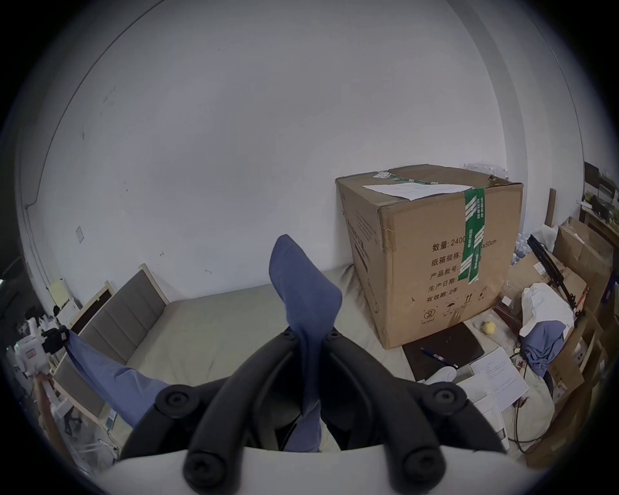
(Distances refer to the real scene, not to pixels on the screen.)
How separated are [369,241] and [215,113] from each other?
984mm

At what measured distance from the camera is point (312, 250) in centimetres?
107.0

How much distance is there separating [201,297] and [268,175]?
0.995m

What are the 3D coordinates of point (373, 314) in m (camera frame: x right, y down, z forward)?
(0.258, 0.268, 0.677)

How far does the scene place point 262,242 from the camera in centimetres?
104.1

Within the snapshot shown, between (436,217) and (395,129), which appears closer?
(436,217)

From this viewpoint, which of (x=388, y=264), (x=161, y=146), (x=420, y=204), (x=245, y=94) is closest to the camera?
(x=420, y=204)

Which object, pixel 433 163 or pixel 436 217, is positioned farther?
pixel 433 163

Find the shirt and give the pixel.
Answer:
(302, 295)

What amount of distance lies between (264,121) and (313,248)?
29.55 inches

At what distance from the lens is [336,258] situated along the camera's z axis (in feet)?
3.582

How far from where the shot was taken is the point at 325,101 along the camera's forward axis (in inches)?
28.31

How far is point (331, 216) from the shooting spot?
984mm

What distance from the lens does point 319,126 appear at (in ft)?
2.555

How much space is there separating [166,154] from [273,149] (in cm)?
67.8

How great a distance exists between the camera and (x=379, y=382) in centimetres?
5.2

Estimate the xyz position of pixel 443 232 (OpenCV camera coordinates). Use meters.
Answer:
(0.307, -0.034, 0.349)

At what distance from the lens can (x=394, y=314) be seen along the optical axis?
46.0cm
